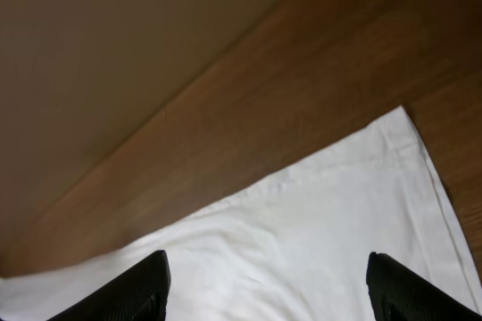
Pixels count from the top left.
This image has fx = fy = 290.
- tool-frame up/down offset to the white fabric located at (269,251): down 7 in
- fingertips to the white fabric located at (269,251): 10 in
